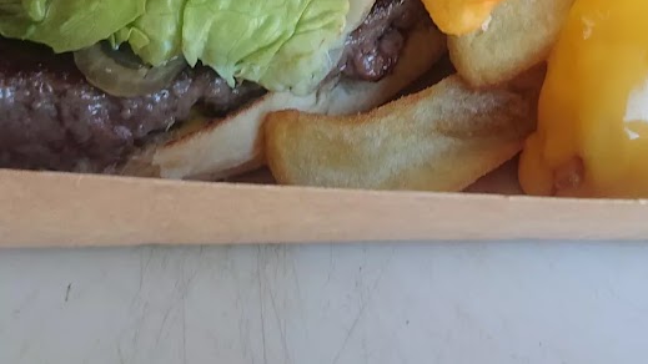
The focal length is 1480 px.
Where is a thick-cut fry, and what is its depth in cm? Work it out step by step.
Position in the image: (402, 141)
Opposite edges: (267, 158), (532, 126)
Size in pixels = sqrt((532 - 267)^2 + (158 - 126)^2) = 267 px
Physical size: about 5.6 cm
Depth = focal length * physical size / size in pixels = 1480 * 5.6 / 267 = 31.0 cm
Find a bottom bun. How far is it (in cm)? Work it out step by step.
Position in the image: (245, 124)
Opposite edges: (125, 173), (445, 49)
Size in pixels = sqrt((445 - 125)^2 + (173 - 49)^2) = 343 px
Physical size: about 7.4 cm
Depth = focal length * physical size / size in pixels = 1480 * 7.4 / 343 = 31.9 cm
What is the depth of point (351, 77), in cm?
33.0
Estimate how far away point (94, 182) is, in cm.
28.1
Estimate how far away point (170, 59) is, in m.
0.306
